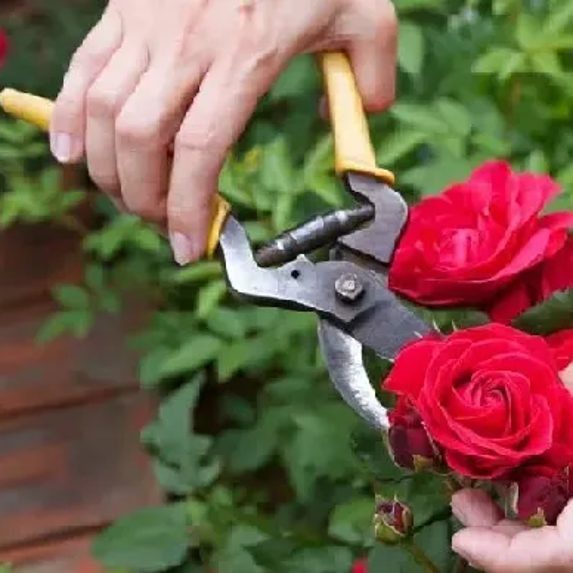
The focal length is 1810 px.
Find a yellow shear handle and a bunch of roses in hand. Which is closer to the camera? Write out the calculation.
Yellow shear handle: at (43, 123), depth ≈ 79.1 cm
Bunch of roses in hand: at (547, 318), depth ≈ 68.9 cm
Compare the depths: 68.9 < 79.1
Answer: bunch of roses in hand
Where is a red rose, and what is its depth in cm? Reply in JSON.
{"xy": [493, 400], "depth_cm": 62.7}
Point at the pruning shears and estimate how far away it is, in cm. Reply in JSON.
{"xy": [344, 235], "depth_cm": 75.5}
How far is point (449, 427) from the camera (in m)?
0.622
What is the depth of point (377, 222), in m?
0.754
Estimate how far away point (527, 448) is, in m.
0.625
